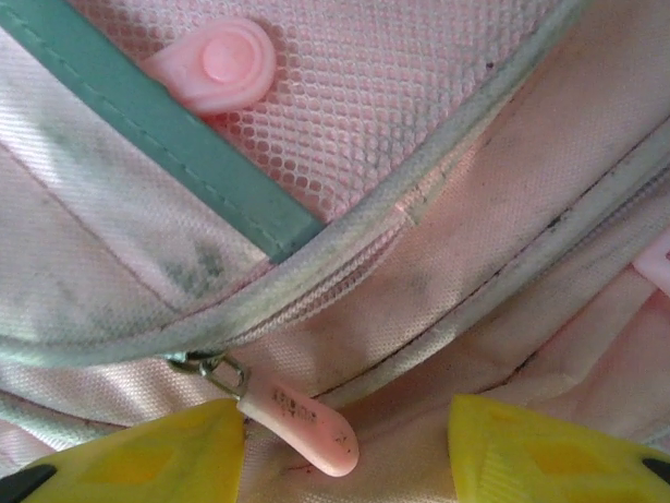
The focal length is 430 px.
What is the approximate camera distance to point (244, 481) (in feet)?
0.303

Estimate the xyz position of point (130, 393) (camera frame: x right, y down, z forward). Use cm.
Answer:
(-4.3, 2.9, 8.8)

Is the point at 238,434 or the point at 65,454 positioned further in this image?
the point at 238,434

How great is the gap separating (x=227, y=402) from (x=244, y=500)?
2.5 cm

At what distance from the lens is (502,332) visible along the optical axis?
0.095 metres

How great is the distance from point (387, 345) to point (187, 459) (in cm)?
4.5

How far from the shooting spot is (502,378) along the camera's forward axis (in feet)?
0.312

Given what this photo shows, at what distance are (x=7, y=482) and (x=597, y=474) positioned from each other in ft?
0.275

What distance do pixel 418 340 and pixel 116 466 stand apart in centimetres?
6.0

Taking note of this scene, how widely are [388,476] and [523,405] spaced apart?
3.3cm

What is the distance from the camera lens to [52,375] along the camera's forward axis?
9.1cm

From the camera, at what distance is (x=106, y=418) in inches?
3.56

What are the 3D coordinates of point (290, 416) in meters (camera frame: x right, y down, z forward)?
(-0.009, 0.031, 0.081)

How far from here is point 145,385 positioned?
8.8 centimetres

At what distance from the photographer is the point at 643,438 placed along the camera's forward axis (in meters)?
0.099

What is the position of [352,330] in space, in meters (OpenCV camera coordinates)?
(0.004, 0.017, 0.091)

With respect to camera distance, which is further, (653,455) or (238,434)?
(238,434)

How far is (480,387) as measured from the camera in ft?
0.312

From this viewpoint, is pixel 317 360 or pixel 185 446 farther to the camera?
pixel 317 360

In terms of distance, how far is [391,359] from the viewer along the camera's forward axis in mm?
92

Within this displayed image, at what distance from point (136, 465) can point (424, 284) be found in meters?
0.064
